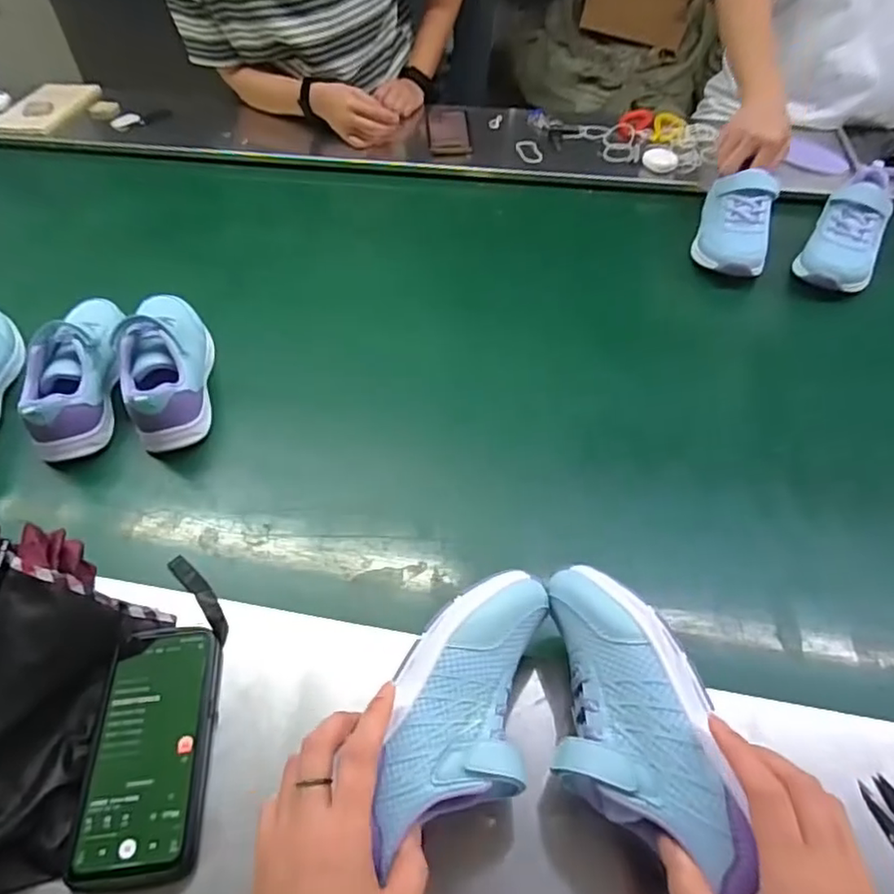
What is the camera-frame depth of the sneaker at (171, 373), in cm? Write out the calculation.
Edge pixels: (160, 294), (174, 450)
Physical size across the view: about 17.5 cm
Size in pixels = sqrt((174 - 160)^2 + (450 - 294)^2) = 157 px
Focal length: about 600 px
Depth = focal length * physical size / size in pixels = 600 * 17.5 / 157 = 66.9 cm
